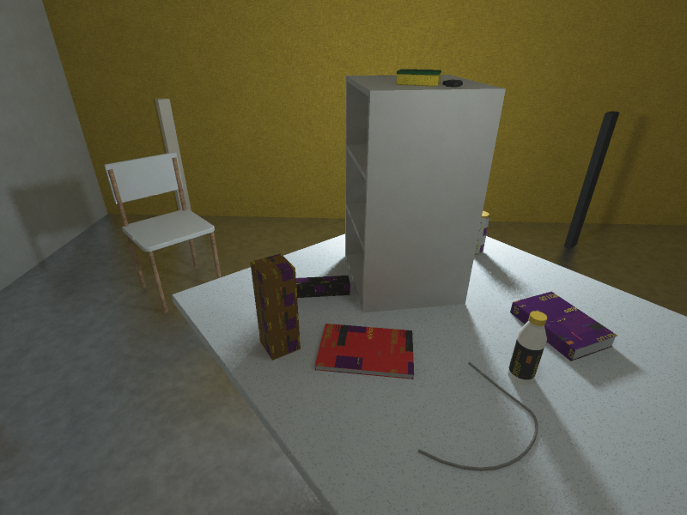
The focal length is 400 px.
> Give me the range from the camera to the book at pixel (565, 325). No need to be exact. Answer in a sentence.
It's 935 mm away.
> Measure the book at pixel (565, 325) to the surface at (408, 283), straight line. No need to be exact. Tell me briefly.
About 373 mm apart.
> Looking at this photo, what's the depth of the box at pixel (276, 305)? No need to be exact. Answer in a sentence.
It's 819 mm away.
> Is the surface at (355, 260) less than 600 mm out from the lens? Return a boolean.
False
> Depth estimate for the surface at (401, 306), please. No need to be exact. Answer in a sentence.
Its depth is about 1038 mm.
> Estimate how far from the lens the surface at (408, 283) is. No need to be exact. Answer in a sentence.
It's 1005 mm away.
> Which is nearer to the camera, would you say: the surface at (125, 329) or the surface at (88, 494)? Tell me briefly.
Looks like the surface at (88, 494).
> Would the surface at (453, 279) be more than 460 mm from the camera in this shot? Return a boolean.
True
